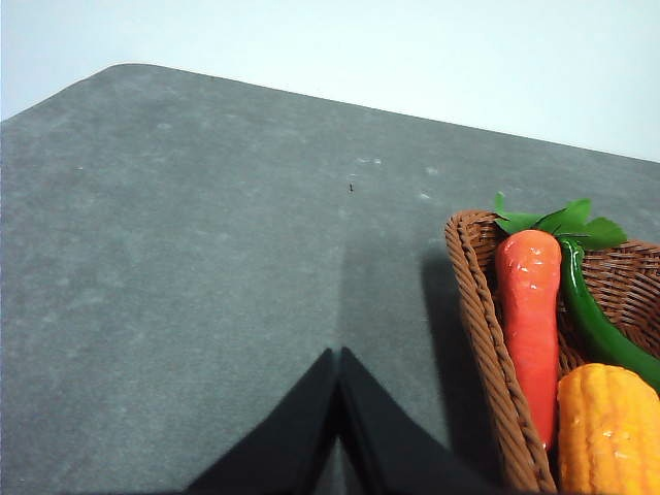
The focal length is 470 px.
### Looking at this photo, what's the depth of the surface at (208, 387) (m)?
0.252

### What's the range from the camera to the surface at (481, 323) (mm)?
239

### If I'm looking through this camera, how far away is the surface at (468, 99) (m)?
0.720

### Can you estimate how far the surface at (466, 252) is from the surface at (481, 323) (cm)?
6.3

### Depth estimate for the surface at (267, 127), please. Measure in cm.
57.9

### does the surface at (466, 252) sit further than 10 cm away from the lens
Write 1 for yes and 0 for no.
1

